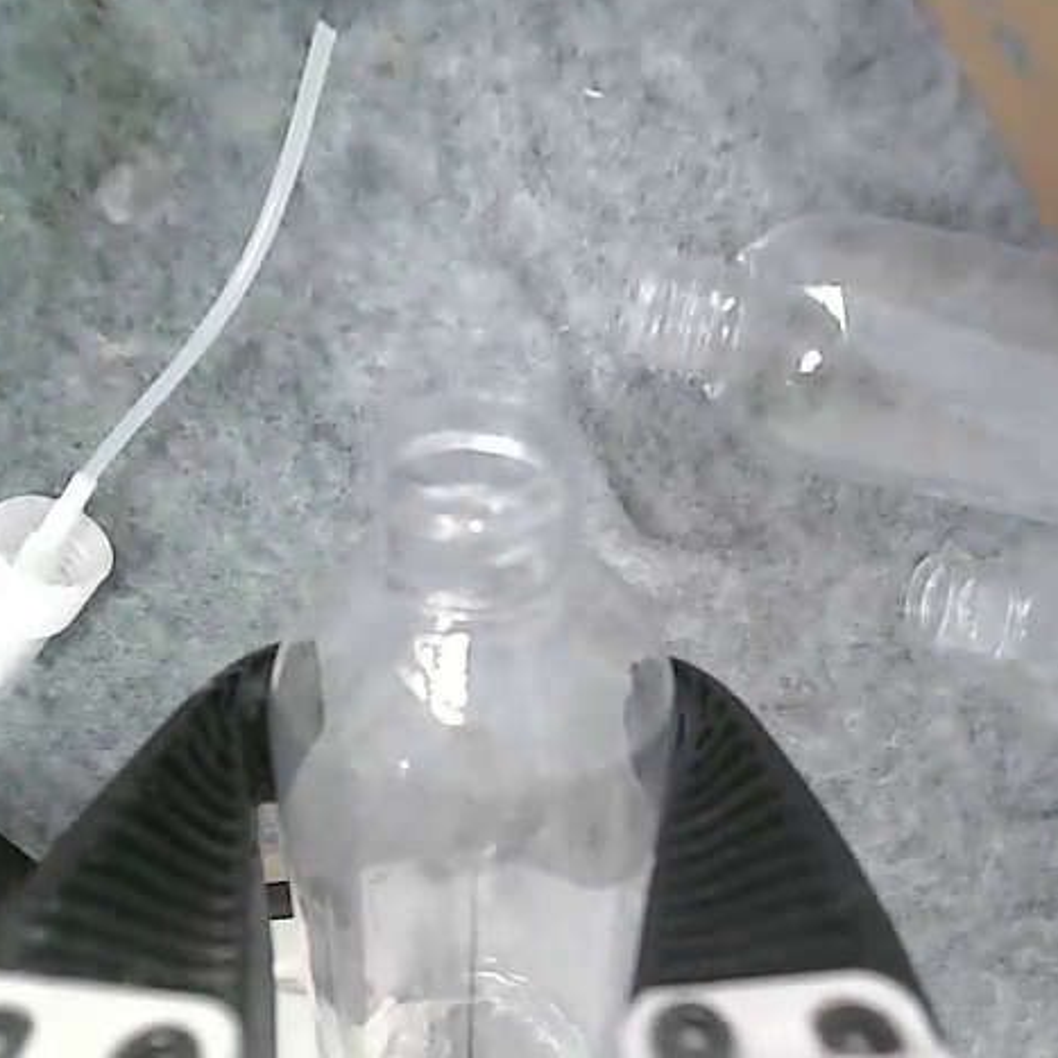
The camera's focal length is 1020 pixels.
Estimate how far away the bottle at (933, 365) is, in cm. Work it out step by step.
Physical size ≈ 4.7 cm
Edges: (908, 485), (961, 236)
Size in the image = √((961 - 908)² + (485 - 236)²) = 255 px
Depth = focal length · physical size / size in the image = 1020 · 4.7 / 255 = 18.8 cm
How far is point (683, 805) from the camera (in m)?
0.104
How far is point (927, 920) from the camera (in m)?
0.252
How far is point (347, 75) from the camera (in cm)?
17.1
